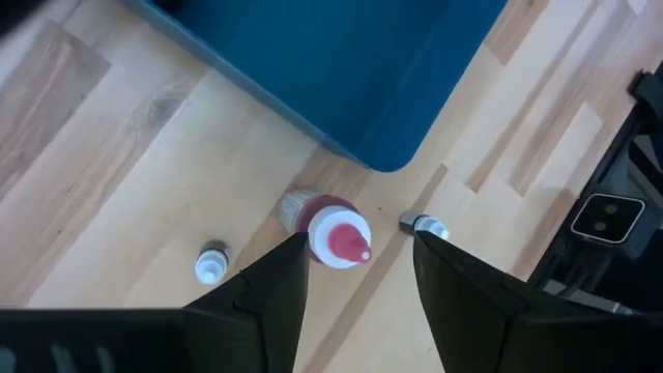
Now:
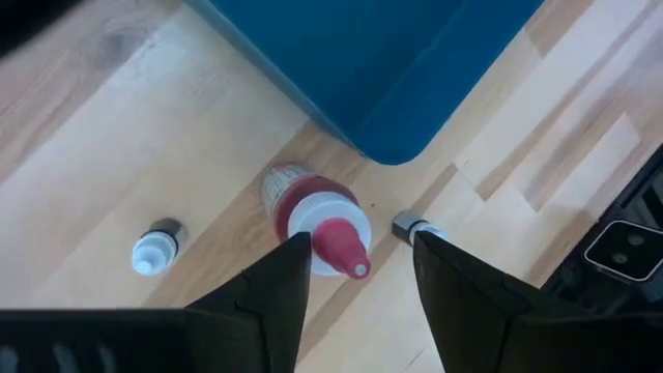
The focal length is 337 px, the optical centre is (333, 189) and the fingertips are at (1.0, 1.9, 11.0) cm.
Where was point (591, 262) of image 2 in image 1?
[578, 234]
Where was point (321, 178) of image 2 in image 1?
[327, 196]
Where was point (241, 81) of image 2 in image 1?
[261, 122]
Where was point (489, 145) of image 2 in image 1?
[471, 145]
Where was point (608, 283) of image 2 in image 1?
[594, 249]
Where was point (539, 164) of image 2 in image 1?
[518, 154]
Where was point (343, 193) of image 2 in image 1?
[346, 205]
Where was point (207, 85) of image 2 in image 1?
[234, 129]
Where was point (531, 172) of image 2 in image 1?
[512, 162]
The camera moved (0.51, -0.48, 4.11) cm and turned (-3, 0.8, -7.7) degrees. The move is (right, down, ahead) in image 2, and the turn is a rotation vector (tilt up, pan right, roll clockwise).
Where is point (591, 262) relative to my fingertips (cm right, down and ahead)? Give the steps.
Match in image 1: (578, 234)
Lens distortion: small
With the camera's turn undone = (578, 234) rotated by (3, -0.8, 7.7) degrees = (562, 247)
Parallax in x = 562 − 591 = -29 px
Pixels from centre = 562 − 333 = 229 px
Depth = (focal length × move right − pixels from centre × move ahead) / parallax = (337 × 0.51 − 229 × 4.11) / (-29) = (171.87 − 941.19) / (-29) = -769.32 / (-29) = 26.5 cm
Right of the camera ≈ 20.5 cm
Down from the camera ≈ 5.8 cm
Offset = (right, down, depth) − fingertips = (20.5, 5.8, 26.5) − (1.0, 1.9, 11.0) = (19.5, 3.9, 15.5) cm
Would the fingertips close on that exact spot? no
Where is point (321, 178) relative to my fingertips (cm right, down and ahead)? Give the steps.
Match in image 1: (327, 196)
Lens distortion: small
With the camera's turn undone = (327, 196) rotated by (3, -0.8, 7.7) degrees = (323, 177)
Parallax in x = 323 − 321 = 2 px, too small to triangulate
Estimated depth ≈ 14.2 cm
Right of the camera = (x − centre x) × depth / focal length = (321 − 333) × 14.2 / 337 = -0.5 cm
Down from the camera = (y − centre y) × depth / focal length = (178 − 189) × 14.2 / 337 = -0.5 cm
Offset = (right, down, depth) − fingertips = (-0.5, -0.5, 14.2) − (1.0, 1.9, 11.0) = (-1.5, -2.4, 3.2) cm
Would the fingertips close on that exact spot? no
